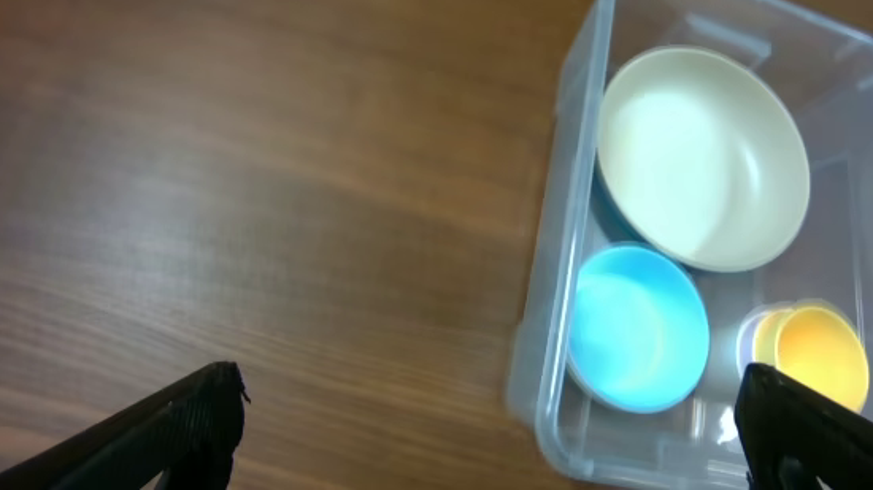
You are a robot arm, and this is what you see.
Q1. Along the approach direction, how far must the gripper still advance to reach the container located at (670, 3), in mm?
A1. 398 millimetres.

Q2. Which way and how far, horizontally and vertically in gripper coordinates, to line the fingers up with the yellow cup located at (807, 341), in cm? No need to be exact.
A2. Right: 22 centimetres, down: 17 centimetres.

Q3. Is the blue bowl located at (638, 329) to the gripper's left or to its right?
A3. Right.

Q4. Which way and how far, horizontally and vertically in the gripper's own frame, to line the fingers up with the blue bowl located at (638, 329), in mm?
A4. Right: 119 millimetres, down: 200 millimetres.

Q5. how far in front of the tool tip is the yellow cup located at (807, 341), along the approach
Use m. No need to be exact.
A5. 0.20 metres.

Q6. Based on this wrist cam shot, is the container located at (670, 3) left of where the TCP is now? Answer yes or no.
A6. No.

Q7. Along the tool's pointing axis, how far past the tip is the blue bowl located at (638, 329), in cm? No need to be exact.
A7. 26 centimetres.

